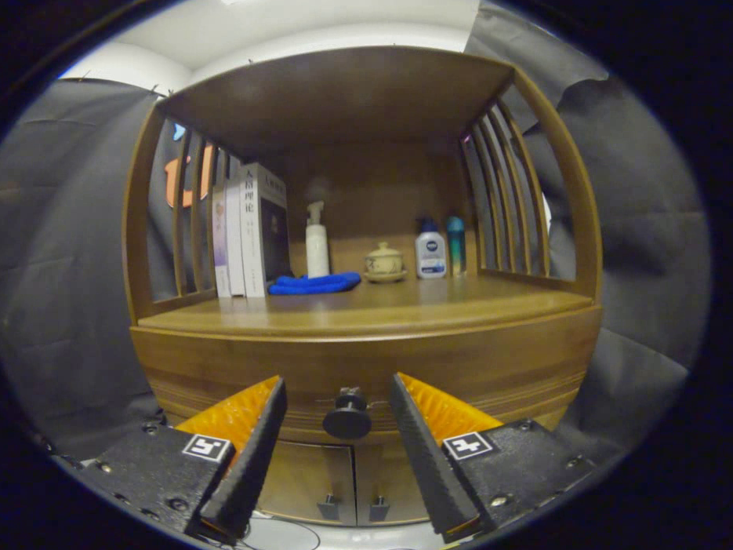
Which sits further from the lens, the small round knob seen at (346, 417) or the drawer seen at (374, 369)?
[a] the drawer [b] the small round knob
a

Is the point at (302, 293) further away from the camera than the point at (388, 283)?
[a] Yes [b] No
b

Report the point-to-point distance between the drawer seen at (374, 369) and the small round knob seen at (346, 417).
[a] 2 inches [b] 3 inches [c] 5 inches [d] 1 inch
a

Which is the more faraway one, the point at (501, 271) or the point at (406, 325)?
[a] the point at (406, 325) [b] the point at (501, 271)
b

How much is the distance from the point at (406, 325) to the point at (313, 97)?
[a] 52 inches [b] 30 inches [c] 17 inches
c

